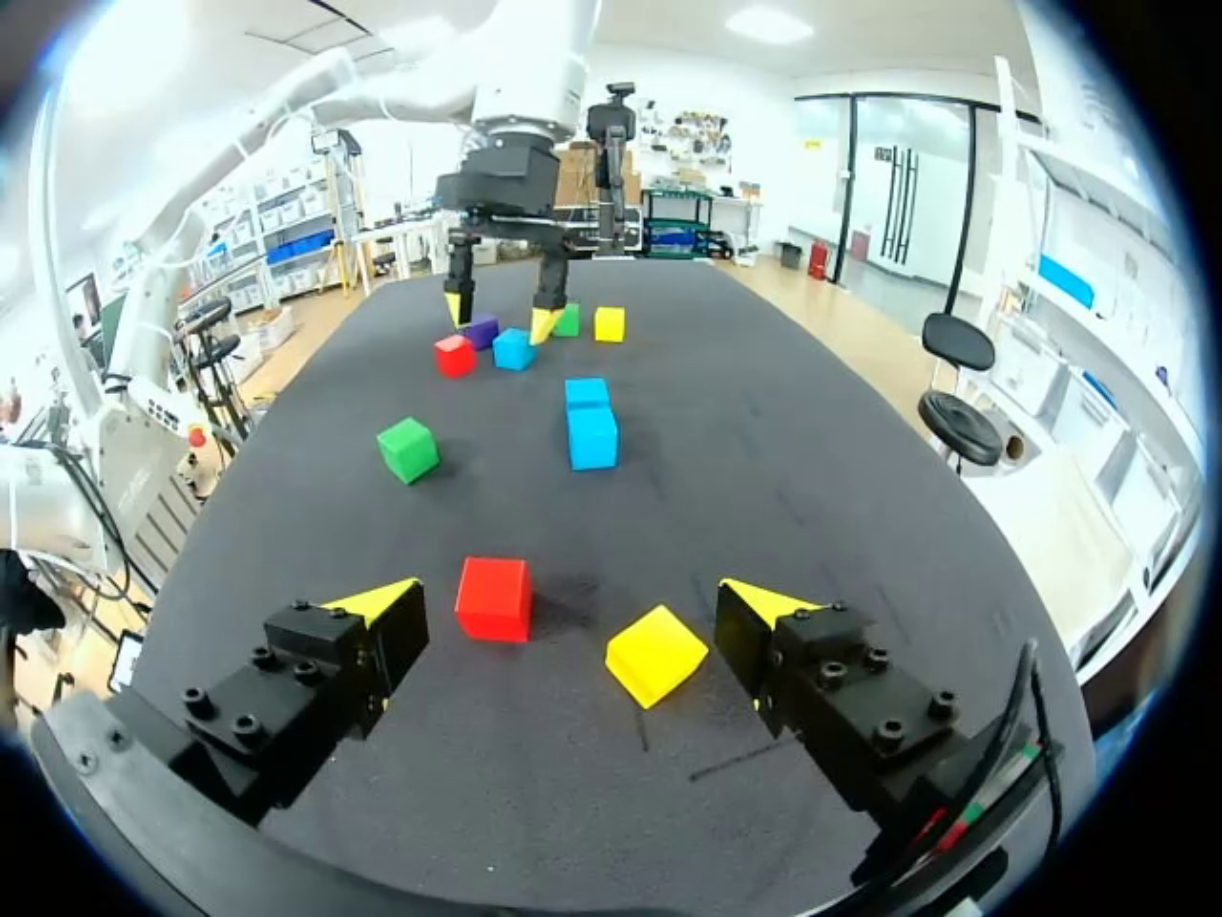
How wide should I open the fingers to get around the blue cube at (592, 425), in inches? Approximately 1.3 inches.
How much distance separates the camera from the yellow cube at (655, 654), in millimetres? Close to 144 millimetres.
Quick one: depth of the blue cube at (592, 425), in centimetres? 26.5 centimetres, roughly.
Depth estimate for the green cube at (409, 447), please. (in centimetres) 25.2 centimetres or so.
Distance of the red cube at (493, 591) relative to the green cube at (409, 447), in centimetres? About 13.0 centimetres, straight-line.
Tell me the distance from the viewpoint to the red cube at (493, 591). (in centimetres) 16.8 centimetres.
